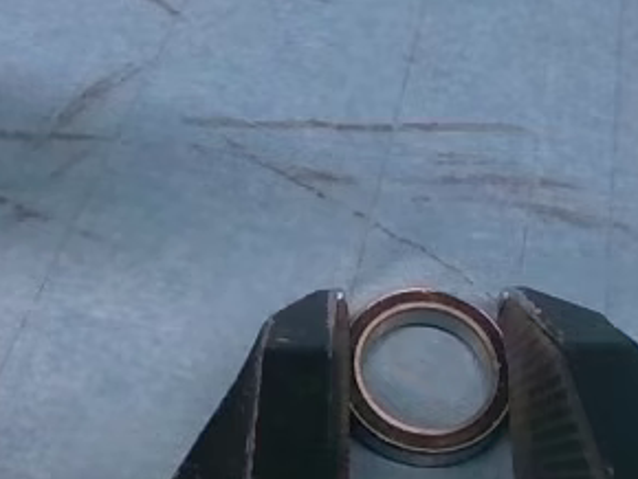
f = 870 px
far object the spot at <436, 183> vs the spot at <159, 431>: the spot at <436, 183>
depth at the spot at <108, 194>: 118 mm
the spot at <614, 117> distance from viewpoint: 130 mm
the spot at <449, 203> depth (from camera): 120 mm
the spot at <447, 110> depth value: 130 mm
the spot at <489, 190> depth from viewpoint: 121 mm
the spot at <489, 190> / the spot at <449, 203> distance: 6 mm
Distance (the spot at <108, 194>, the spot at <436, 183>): 45 mm
